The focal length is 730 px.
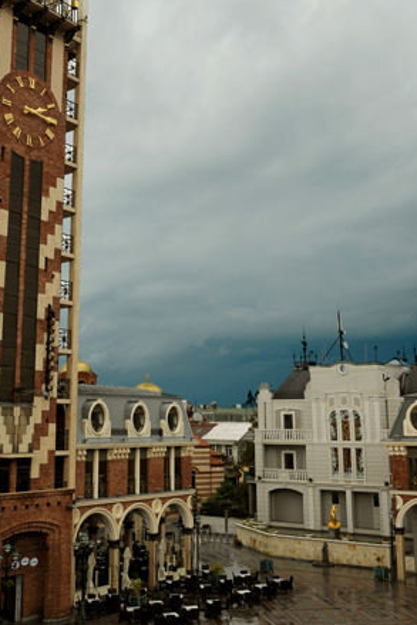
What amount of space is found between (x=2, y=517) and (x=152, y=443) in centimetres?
1360

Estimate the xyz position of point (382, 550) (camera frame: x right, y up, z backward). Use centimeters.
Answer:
(1165, -1597, -5210)

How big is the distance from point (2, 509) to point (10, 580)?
369 centimetres

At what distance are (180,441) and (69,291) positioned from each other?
1407 cm

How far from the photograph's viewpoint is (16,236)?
128 feet

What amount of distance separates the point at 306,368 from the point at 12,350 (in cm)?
3642

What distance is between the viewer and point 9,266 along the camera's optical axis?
1524 inches

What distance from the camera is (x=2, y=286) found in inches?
1496

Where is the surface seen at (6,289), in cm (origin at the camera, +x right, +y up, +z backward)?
(-1075, 126, -3853)

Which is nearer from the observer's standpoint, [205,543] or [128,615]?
[128,615]

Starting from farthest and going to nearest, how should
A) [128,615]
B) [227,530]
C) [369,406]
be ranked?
[227,530], [369,406], [128,615]

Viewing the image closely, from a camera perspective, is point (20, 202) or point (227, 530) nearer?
point (20, 202)

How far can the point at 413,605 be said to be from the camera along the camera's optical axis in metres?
42.4

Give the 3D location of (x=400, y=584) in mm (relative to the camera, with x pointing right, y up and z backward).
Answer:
(11879, -16826, -48267)

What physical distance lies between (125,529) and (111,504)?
19108 millimetres

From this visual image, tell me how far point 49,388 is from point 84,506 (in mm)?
7379

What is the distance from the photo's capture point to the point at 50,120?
4112cm

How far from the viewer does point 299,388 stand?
66.7 metres

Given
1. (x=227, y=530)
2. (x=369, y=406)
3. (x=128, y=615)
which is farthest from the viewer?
(x=227, y=530)

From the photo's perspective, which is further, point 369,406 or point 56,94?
point 369,406

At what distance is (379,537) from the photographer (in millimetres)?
59053

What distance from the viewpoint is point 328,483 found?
61.8 metres

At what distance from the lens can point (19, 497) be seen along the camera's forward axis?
36914 mm
